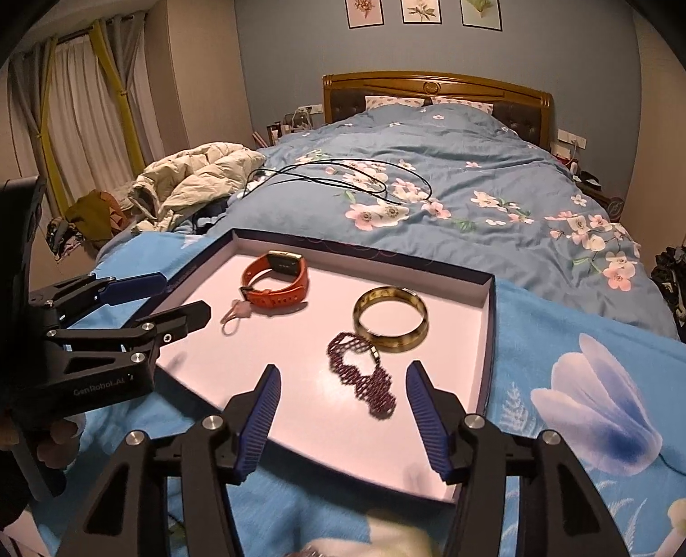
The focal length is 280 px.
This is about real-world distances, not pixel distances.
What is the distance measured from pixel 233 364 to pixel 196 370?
1.43 inches

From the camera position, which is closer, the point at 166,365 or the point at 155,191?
the point at 166,365

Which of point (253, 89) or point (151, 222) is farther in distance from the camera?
point (253, 89)

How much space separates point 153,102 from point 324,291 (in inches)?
114.15

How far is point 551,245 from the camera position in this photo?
47.9 centimetres

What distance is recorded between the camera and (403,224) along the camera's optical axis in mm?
553

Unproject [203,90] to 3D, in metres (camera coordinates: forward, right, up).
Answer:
(1.869, -1.261, 1.766)

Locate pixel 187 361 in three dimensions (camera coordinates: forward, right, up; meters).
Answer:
(0.206, -0.137, -0.070)

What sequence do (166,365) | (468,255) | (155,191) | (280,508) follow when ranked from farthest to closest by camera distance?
(155,191), (468,255), (166,365), (280,508)

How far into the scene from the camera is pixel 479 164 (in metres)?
0.92

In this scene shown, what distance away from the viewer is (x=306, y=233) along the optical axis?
1.645 ft

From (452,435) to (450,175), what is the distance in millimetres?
923

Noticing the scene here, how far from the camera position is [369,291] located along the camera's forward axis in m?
0.24

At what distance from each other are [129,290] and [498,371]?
0.950 feet

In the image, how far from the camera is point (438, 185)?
0.77m

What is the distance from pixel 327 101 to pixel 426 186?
1832mm

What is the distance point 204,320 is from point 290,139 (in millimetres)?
1646

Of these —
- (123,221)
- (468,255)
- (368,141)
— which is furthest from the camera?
(123,221)

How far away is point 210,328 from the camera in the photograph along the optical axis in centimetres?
23.6

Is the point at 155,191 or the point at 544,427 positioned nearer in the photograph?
the point at 544,427

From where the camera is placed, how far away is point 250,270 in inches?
10.80

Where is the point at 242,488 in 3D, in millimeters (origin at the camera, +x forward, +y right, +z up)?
(125, -62, -128)

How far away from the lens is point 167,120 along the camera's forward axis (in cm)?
186.5
